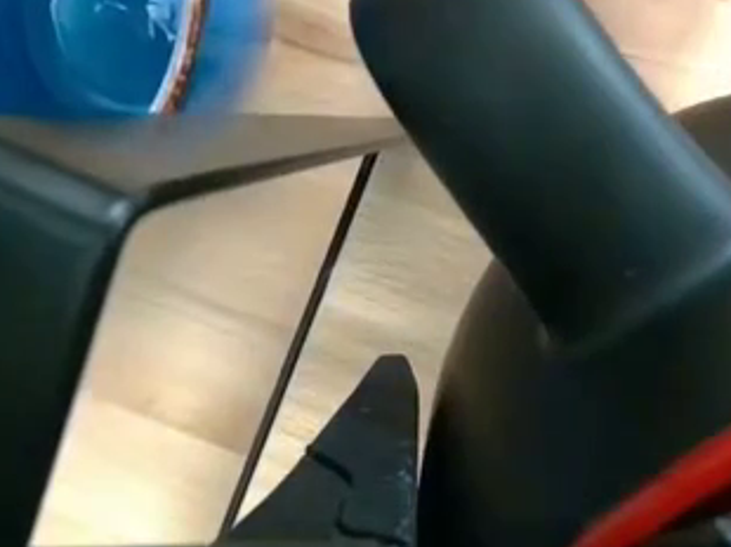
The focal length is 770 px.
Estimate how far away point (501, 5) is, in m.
0.068
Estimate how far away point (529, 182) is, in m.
0.071
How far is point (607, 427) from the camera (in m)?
0.065
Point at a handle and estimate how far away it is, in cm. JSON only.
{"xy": [545, 142], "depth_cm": 6.9}
